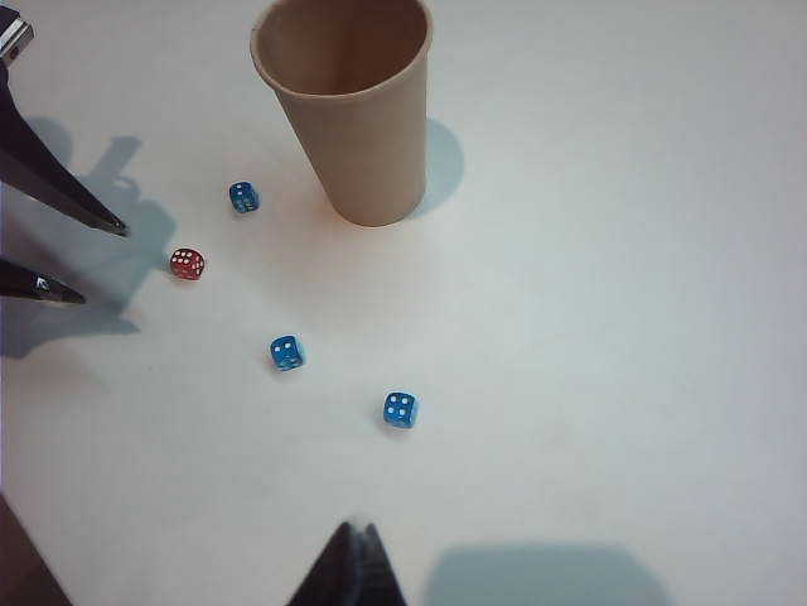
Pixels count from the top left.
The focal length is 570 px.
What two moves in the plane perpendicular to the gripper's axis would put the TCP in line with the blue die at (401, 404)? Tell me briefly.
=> It's 3 mm right and 78 mm down.
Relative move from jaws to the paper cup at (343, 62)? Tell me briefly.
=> About 28 mm left, 35 mm up and 231 mm forward.
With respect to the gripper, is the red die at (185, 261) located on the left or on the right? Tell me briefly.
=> Left, that's it.
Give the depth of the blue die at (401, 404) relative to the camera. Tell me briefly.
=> I'd say 237 mm.
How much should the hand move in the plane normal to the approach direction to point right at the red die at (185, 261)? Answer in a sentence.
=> It's 107 mm left and 51 mm down in the gripper's frame.
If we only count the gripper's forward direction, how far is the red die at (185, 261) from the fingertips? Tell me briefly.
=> Estimated 190 mm.
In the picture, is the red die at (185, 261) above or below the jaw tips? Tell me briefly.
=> The red die at (185, 261) appears above the jaw tips in the picture.
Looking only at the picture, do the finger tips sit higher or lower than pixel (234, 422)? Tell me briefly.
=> In the picture, the finger tips appear lower than pixel (234, 422).
